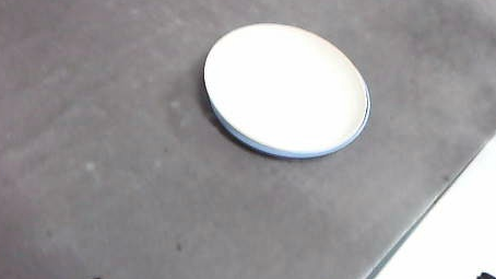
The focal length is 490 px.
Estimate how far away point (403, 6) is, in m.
0.771
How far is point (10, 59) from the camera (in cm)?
59.1
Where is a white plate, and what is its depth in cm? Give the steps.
Position in the image: (286, 92)
Endpoints: (209, 53), (360, 129)
Span in the image = sqrt((360 - 209)**2 + (129 - 53)**2) = 169 px
Real span ~ 20.4 cm
Depth = focal length * real span / span in the image = 490 * 20.4 / 169 = 59.1 cm
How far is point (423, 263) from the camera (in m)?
0.521
